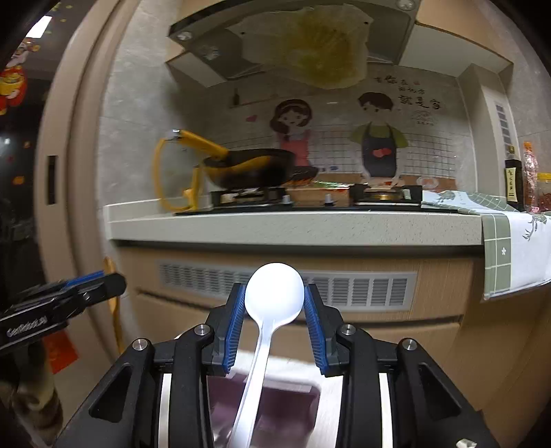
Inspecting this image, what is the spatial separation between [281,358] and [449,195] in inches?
35.58

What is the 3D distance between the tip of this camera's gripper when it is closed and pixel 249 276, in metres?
0.286

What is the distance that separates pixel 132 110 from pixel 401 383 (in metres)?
0.861

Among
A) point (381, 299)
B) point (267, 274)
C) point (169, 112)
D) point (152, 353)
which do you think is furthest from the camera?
point (169, 112)

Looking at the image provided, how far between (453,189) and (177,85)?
4.347 feet

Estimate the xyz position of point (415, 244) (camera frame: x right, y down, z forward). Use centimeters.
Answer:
(22.7, 1.7, 28.5)

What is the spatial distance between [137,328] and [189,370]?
2.479 feet

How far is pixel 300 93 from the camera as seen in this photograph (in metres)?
0.816

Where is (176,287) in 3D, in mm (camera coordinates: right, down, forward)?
(-241, 134, 475)

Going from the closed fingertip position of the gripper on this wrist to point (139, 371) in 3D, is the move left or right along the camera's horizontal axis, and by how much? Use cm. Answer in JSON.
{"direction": "left", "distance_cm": 4.7}

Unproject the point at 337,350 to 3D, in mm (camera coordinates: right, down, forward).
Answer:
(24, 44, 68)

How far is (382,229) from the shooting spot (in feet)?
0.981

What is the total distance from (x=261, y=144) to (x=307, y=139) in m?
0.215

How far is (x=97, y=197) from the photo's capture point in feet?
1.492

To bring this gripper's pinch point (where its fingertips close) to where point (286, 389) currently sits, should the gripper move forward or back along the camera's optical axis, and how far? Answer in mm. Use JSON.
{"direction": "forward", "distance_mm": 109}

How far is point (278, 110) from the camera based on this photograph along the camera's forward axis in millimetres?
861

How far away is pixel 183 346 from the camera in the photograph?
65 millimetres

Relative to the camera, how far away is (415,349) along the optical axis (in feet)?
0.194

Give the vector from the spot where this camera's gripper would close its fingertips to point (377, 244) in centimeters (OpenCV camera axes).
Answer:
(16.2, -1.9, 17.6)

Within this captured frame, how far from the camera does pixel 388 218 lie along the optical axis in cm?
29.3

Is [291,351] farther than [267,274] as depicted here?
Yes

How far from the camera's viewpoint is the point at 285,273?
12.8 cm

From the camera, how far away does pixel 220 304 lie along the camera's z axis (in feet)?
1.447

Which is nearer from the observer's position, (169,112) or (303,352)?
(303,352)

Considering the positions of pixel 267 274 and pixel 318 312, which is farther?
pixel 267 274

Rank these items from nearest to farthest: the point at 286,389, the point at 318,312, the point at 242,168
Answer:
the point at 318,312 < the point at 286,389 < the point at 242,168

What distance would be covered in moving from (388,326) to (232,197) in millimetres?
567
